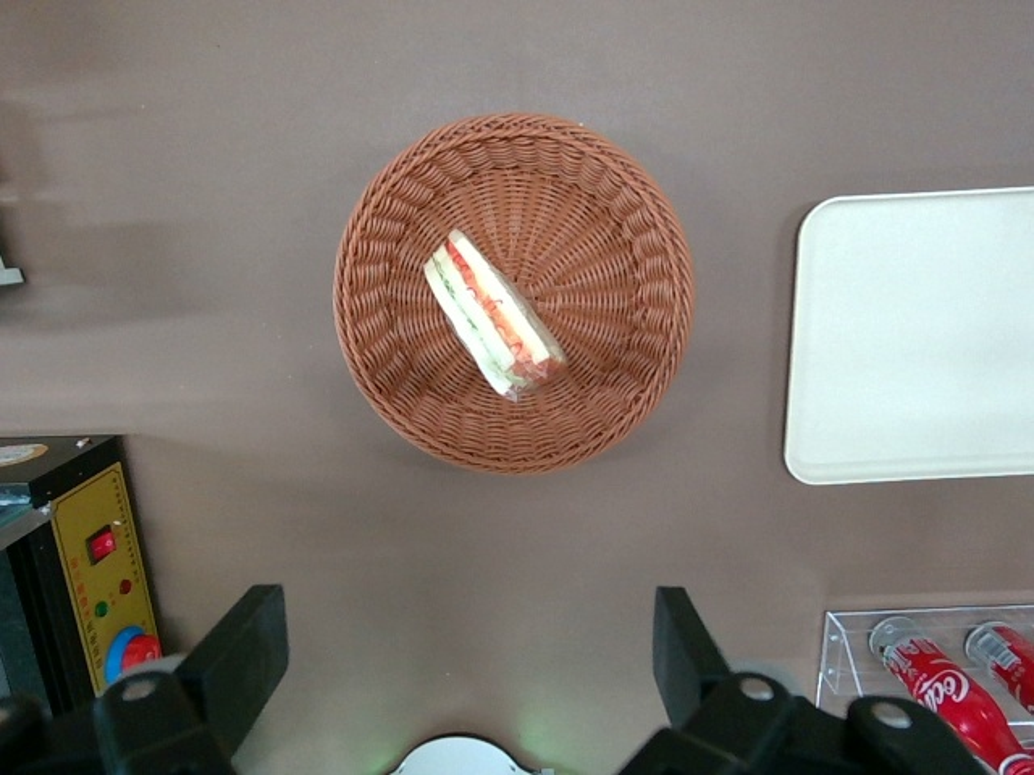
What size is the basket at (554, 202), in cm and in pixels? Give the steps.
Real size ≈ 29.0 cm
Edges: (514, 113), (514, 472)
Apparent size = 472 - 113 = 359 px
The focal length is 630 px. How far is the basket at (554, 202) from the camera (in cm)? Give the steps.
Depth = focal length × real size / apparent size = 630 × 29.0 / 359 = 50.9 cm
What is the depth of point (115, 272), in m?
0.56
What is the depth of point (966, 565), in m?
0.64
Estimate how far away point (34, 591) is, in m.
0.49
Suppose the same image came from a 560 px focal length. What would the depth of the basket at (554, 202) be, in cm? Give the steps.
Depth = focal length × real size / apparent size = 560 × 29.0 / 359 = 45.2 cm
